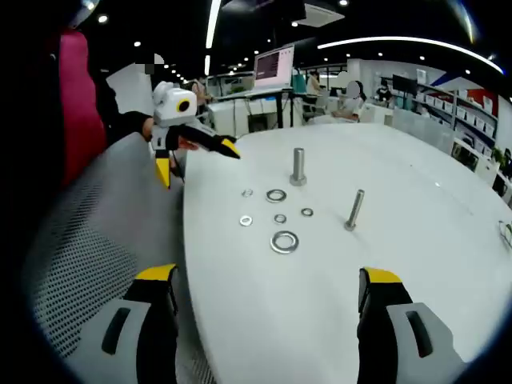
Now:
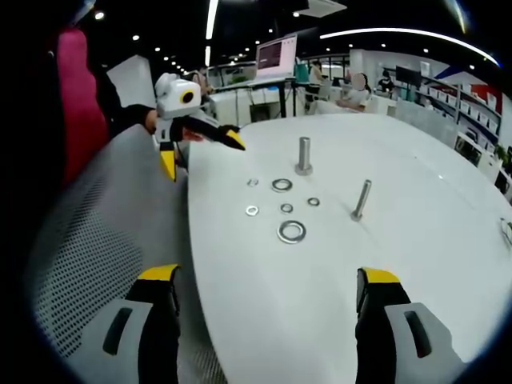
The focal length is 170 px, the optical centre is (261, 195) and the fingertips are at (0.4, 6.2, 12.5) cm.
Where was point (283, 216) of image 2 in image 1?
[276, 226]
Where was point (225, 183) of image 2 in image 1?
[220, 193]
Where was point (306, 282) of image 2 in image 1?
[298, 291]
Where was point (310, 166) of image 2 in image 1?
[304, 176]
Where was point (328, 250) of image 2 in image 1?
[321, 259]
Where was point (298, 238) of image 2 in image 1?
[290, 248]
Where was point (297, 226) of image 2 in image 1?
[290, 237]
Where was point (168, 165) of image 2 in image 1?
[163, 172]
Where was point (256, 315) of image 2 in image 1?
[249, 323]
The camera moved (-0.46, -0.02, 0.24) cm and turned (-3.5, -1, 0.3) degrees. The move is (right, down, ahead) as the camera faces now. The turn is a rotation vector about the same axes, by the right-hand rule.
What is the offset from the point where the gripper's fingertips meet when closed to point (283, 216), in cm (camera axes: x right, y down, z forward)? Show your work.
In image 1: (276, 226)
Lens distortion: small
With the camera's turn undone = (276, 226) rotated by (3.5, 1, -0.3) degrees = (279, 215)
Disparity in x = 279 - 283 = -4 px, too small to triangulate
Depth ≈ 23.1 cm
Right of the camera = (x - centre x) × depth / focal length = (283 - 261) × 23.1 / 170 = 3.0 cm
Down from the camera = (y - centre y) × depth / focal length = (216 - 195) × 23.1 / 170 = 2.9 cm
From the fingertips = (right, down, depth) - fingertips = (3.0, 2.9, 23.1) - (0.4, 6.2, 12.5) = (2.6, -3.3, 10.6) cm
Would closing now pinch that exact spot? no
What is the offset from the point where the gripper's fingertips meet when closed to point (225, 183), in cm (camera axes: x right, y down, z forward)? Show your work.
In image 1: (220, 193)
Lens distortion: small
With the camera's turn undone = (220, 193) rotated by (3.5, 1, -0.3) degrees = (223, 183)
Disparity in x = 223 - 225 = -2 px, too small to triangulate
Depth ≈ 30.9 cm
Right of the camera ≈ -6.8 cm
Down from the camera ≈ -2.3 cm
From the fingertips = (right, down, depth) - fingertips = (-6.8, -2.3, 30.9) - (0.4, 6.2, 12.5) = (-7.2, -8.5, 18.4) cm
Would closing now pinch that exact spot? no
